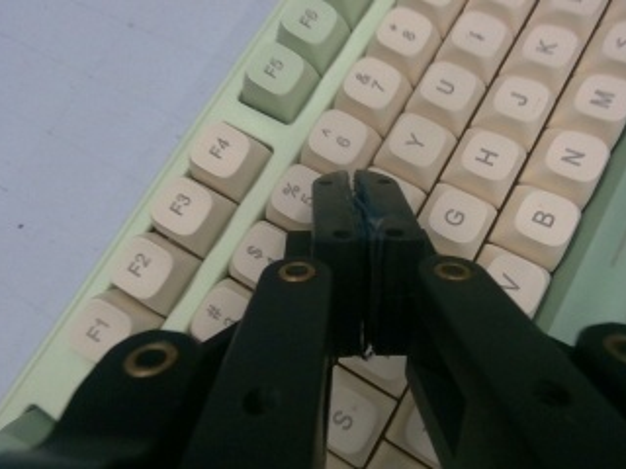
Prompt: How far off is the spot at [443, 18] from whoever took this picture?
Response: 12.2cm

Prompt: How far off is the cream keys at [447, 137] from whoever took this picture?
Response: 11.5cm

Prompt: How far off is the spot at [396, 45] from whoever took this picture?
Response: 12.0cm

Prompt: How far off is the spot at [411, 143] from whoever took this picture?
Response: 11.4cm

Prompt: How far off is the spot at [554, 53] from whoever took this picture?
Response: 11.4cm

